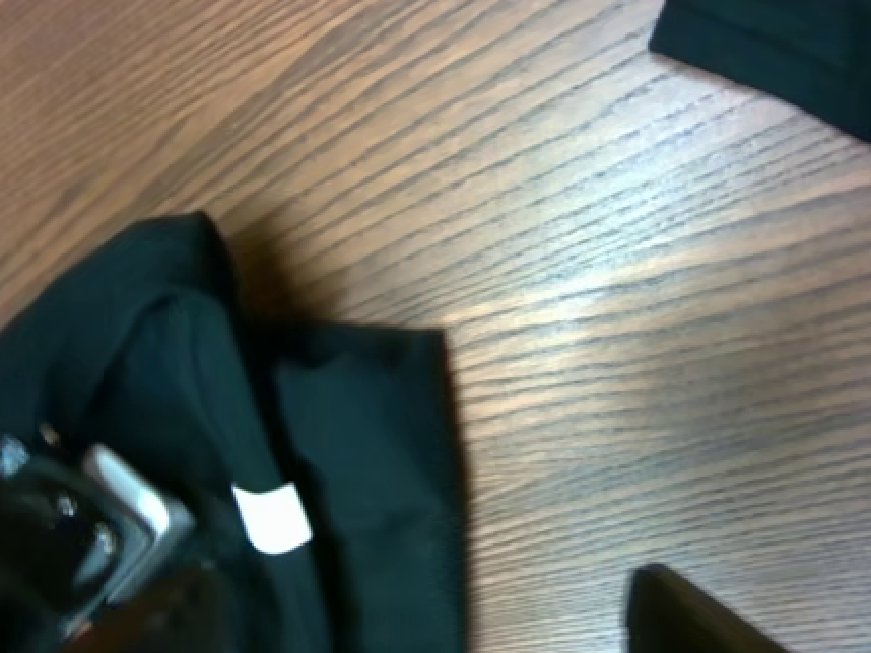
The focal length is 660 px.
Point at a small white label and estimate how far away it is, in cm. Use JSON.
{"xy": [273, 512], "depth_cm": 25.2}
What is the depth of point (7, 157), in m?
0.337
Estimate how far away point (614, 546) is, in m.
0.252
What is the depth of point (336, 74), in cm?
26.0
